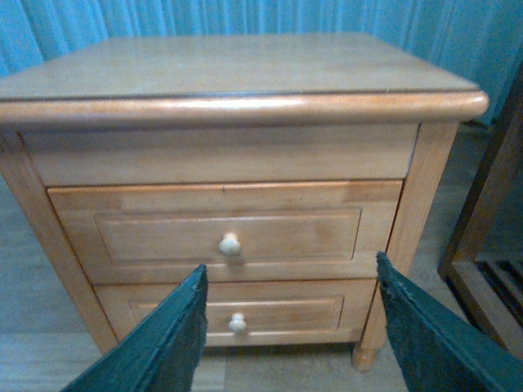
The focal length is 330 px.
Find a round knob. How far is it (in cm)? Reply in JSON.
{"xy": [230, 247], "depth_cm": 36.3}
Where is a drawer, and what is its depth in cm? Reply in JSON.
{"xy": [302, 230], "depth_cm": 36.9}
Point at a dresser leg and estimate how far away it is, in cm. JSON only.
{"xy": [364, 357], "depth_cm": 54.7}
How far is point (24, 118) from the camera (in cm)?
27.0
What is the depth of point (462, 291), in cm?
68.3
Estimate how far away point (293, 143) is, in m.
0.305
